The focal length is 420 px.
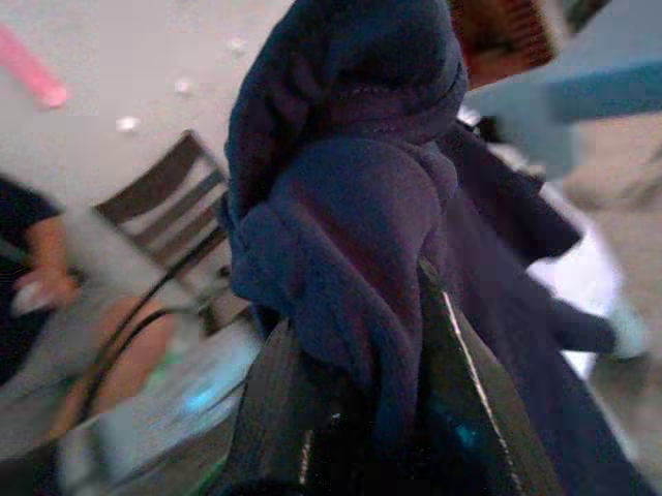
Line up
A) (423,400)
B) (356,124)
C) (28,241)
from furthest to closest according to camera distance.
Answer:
1. (28,241)
2. (356,124)
3. (423,400)

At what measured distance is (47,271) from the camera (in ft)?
3.055

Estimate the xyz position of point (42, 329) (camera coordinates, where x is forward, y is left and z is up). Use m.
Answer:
(0.967, 0.664, -0.197)

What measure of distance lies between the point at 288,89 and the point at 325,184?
19 millimetres

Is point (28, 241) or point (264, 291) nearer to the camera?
point (264, 291)

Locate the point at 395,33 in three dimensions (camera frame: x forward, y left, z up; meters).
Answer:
(0.073, -0.012, 0.037)

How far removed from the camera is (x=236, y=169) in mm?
79

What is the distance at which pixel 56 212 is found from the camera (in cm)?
94.6

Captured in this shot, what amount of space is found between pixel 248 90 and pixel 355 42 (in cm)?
2.1

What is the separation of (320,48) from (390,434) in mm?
63

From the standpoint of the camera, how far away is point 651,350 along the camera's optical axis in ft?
2.791

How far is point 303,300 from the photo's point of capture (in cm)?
6.1

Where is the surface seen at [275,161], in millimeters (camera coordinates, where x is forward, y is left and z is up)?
(81, 11, 16)

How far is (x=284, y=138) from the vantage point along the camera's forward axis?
81 millimetres

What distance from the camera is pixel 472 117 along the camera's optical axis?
587 mm

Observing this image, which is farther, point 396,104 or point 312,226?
point 396,104

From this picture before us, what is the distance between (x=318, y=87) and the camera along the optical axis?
0.077 metres

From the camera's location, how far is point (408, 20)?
0.072 metres

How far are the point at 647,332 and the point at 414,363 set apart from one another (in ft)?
3.362

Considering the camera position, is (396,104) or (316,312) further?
(396,104)

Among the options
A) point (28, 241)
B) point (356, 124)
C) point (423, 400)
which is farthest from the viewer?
point (28, 241)
